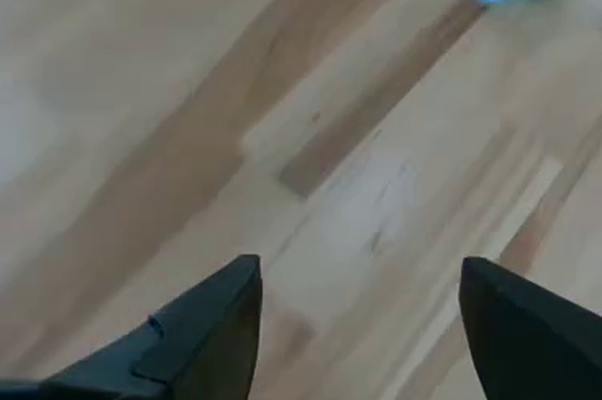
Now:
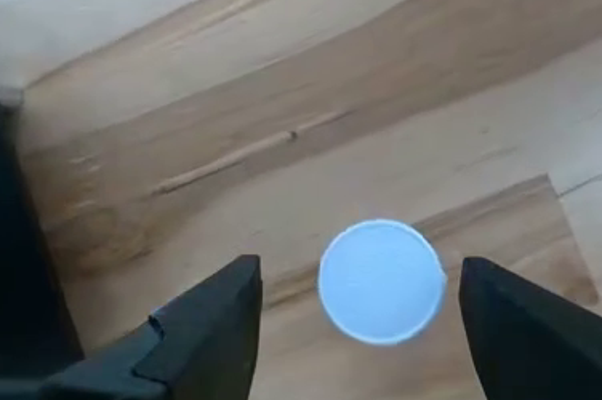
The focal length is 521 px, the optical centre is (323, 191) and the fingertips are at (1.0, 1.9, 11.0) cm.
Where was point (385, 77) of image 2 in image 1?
[102, 254]
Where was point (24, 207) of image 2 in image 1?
out of view
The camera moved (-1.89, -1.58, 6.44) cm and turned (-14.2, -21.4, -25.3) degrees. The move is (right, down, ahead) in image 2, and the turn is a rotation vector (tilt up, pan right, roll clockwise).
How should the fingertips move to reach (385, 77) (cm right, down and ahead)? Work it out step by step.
Match in image 1: (102, 254)
Lens distortion: small
With the camera's turn undone = (102, 254) rotated by (14.2, 21.4, 25.3) degrees = (324, 74)
Shift in x = 324 − 385 = -61 px
Pixels from centre = 324 − 323 = 1 px
Depth = (focal length × move right − pixels from centre × move ahead) / shift = (521 × (-1.89) − 1 × 6.44) / (-61) = (-984.69 − 6.44) / (-61) = -991.13 / (-61) = 16.2 cm
Right of the camera = (x − centre x) × depth / focal length = (385 − 323) × 16.2 / 521 = 1.9 cm
Down from the camera = (y − centre y) × depth / focal length = (77 − 191) × 16.2 / 521 = -3.5 cm
Offset = (right, down, depth) − fingertips = (1.9, -3.5, 16.2) − (1.0, 1.9, 11.0) = (0.9, -5.4, 5.2) cm
Between the fingers? no
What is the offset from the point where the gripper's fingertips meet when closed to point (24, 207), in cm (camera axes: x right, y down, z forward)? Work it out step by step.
Match in image 1: out of view, so can't triangulate
Depth ≈ 16.0 cm
Right of the camera = (x − centre x) × depth / focal length = (24 − 323) × 16.0 / 521 = -9.2 cm
Down from the camera = (y − centre y) × depth / focal length = (207 − 191) × 16.0 / 521 = 0.5 cm
Offset = (right, down, depth) − fingertips = (-9.2, 0.5, 16.0) − (1.0, 1.9, 11.0) = (-10.2, -1.4, 5.0) cm
Between the fingers? no
